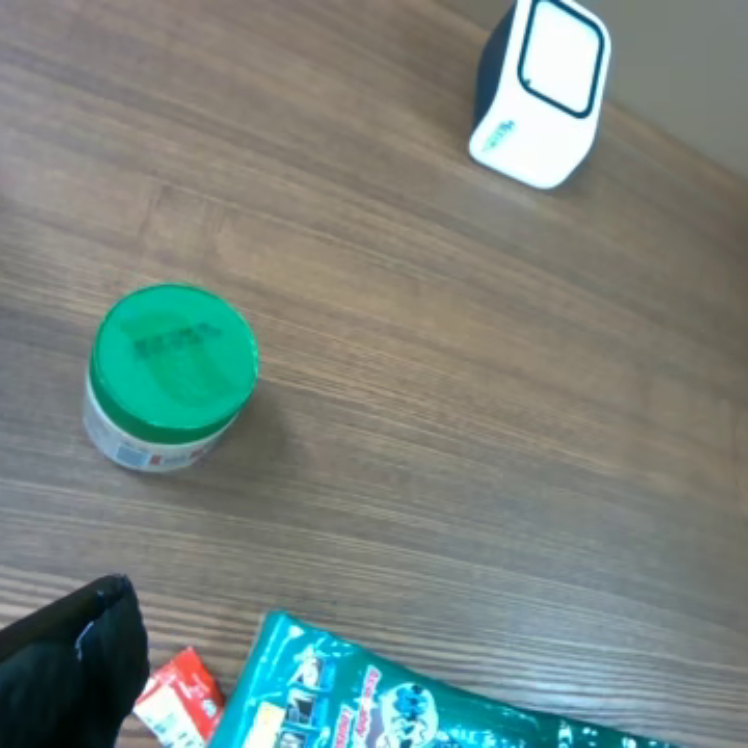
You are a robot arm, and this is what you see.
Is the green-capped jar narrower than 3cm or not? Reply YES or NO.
NO
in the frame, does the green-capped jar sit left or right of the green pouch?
left
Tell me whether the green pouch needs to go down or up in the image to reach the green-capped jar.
up
